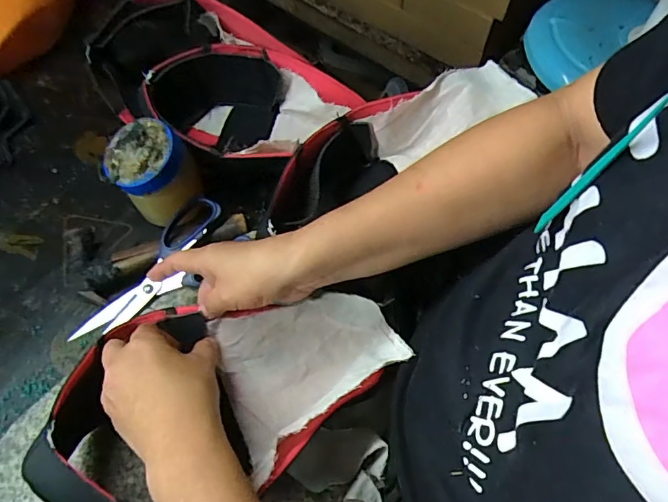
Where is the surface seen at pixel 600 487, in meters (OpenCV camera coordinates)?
(0.083, 0.074, 0.149)

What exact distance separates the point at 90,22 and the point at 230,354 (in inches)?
23.05

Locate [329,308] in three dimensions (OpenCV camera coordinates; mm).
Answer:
(-4, 51, 427)

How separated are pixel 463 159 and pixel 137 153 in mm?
300

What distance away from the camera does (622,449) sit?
0.508ft

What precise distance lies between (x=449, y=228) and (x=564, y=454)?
7.55 inches

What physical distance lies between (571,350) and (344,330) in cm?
24.8

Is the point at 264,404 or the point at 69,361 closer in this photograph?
the point at 264,404

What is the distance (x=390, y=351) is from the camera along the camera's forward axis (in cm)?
39.1

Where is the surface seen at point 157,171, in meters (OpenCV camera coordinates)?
(-0.165, -0.074, 0.444)

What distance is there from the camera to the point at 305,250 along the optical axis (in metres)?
0.343

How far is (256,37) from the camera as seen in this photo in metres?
0.548

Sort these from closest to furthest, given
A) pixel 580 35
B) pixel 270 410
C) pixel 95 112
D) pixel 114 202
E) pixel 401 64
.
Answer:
pixel 270 410
pixel 114 202
pixel 95 112
pixel 580 35
pixel 401 64

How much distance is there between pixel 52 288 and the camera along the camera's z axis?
0.498 m

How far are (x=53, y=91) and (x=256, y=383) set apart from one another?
519 mm

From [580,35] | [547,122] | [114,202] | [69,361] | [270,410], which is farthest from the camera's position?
[580,35]

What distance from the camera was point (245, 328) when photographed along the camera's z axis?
0.414 m

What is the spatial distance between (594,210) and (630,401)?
84 mm

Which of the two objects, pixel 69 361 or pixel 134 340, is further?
pixel 69 361

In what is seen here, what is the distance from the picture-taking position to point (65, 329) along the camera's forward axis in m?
0.478

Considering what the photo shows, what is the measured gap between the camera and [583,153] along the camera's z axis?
0.304 metres

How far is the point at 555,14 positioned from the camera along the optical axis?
2.497 feet

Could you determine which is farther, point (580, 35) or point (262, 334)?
point (580, 35)
